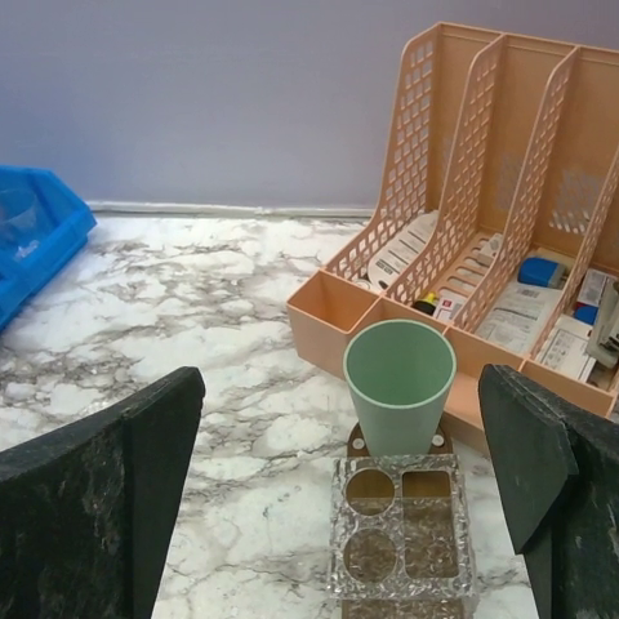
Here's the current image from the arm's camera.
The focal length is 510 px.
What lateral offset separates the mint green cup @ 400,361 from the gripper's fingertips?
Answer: right 0.042 meters
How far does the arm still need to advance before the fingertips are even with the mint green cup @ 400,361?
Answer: 0.171 meters
